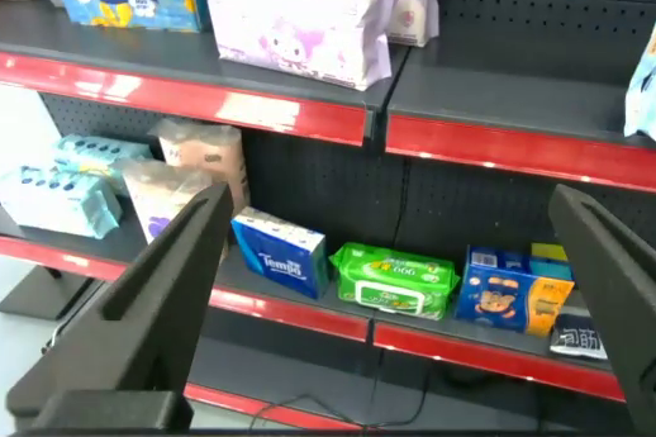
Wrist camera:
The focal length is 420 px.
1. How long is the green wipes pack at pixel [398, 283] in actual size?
From one end to the other, the green wipes pack at pixel [398, 283] is roughly 17.4 centimetres.
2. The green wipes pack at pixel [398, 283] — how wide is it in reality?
Measured across, the green wipes pack at pixel [398, 283] comes to 9.7 centimetres.
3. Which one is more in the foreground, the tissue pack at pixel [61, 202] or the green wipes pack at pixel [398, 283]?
Of the tissue pack at pixel [61, 202] and the green wipes pack at pixel [398, 283], nearest the camera position is the green wipes pack.
